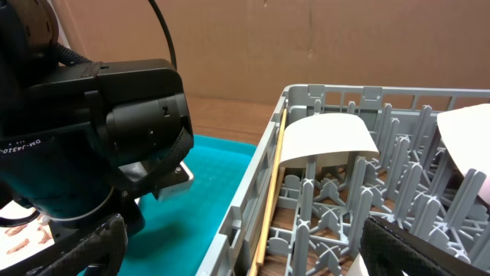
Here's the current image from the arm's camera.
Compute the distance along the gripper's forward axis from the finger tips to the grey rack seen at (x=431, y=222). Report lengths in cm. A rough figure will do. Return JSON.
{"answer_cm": 9}
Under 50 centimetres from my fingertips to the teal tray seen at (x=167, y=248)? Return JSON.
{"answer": true}
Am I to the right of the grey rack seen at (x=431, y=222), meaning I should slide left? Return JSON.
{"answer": false}
